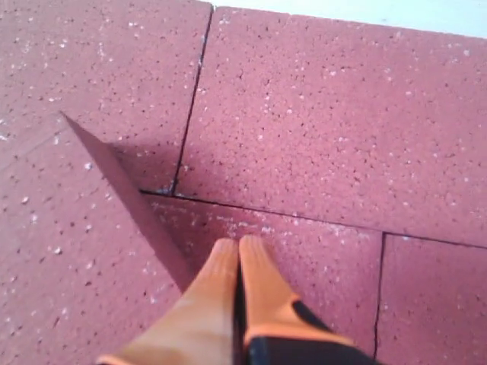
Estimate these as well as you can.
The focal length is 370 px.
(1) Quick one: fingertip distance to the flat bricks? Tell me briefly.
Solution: Measured at the fingertips, my distance to the flat bricks is 114 mm.
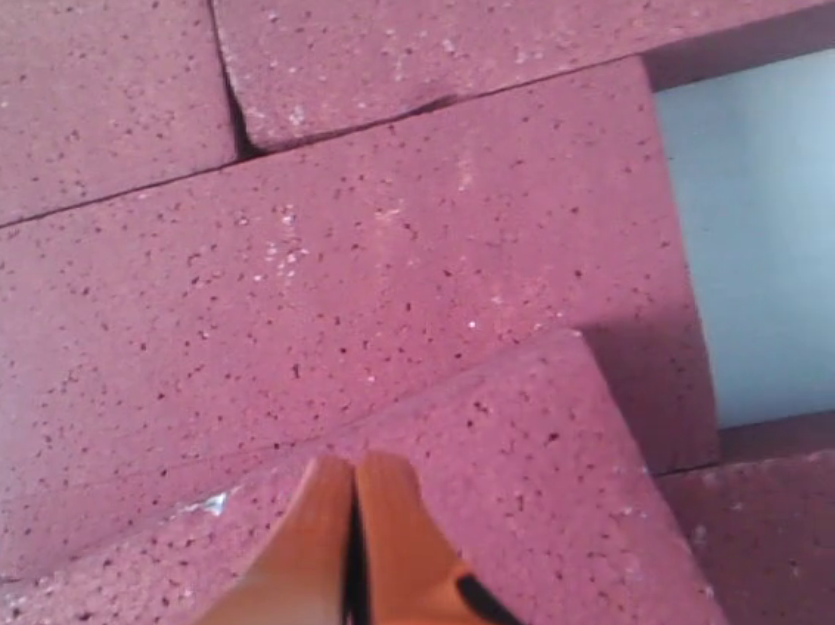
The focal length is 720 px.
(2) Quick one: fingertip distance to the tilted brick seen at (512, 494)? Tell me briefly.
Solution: Measured at the fingertips, my distance to the tilted brick seen at (512, 494) is 57 mm.
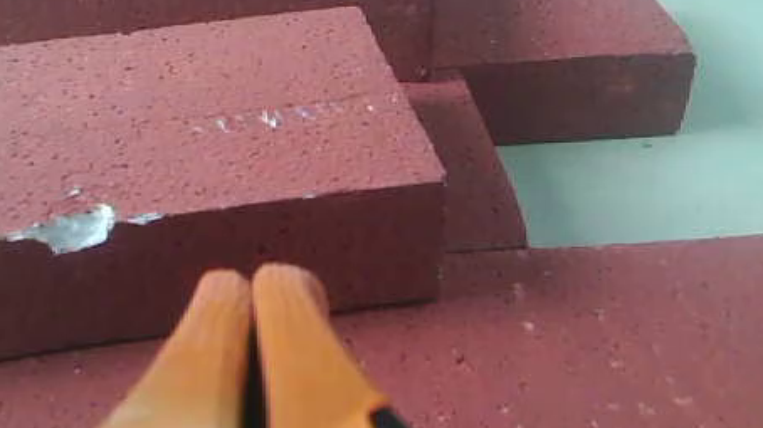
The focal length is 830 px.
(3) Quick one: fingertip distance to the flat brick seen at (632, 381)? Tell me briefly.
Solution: Measured at the fingertips, my distance to the flat brick seen at (632, 381) is 174 mm.
